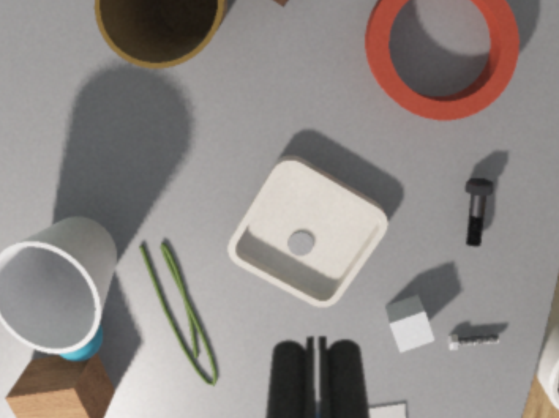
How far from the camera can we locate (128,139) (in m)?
0.407

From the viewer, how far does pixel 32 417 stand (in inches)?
16.71

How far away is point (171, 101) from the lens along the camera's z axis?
1.303 feet

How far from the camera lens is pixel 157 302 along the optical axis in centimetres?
44.9

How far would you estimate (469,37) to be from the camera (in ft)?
1.229

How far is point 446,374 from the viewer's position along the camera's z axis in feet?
1.523

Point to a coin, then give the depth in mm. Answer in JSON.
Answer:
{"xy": [300, 243], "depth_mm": 423}

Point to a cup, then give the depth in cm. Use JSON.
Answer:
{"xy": [160, 2], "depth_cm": 37.0}

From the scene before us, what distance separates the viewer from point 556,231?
41.9 cm

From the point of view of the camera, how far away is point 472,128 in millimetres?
396

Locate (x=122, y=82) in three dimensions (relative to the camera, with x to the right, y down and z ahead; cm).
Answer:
(-11.1, -8.8, 39.4)

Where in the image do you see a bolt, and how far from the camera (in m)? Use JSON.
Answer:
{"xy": [477, 209], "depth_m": 0.400}
